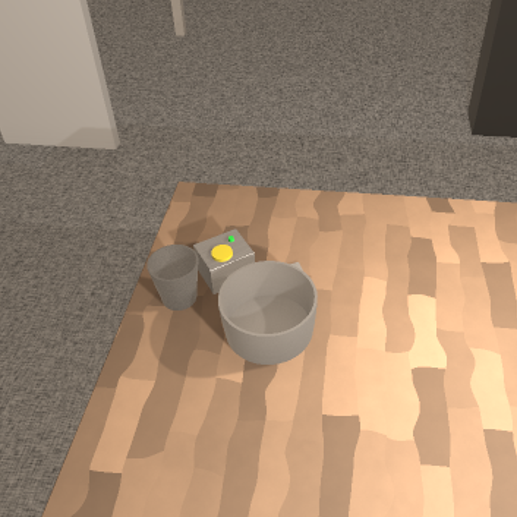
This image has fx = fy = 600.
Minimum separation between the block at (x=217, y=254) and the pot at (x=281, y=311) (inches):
1.6
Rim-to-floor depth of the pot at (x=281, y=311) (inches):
3.2
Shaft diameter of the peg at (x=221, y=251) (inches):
1.6
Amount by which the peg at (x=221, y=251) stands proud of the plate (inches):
0.3
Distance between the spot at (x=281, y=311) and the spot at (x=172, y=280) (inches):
8.2
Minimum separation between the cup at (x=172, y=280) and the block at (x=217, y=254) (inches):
0.7
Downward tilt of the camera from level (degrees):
45
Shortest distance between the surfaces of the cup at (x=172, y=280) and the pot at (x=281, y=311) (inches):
2.3
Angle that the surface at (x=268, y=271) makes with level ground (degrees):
87
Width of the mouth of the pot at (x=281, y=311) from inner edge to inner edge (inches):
6.3
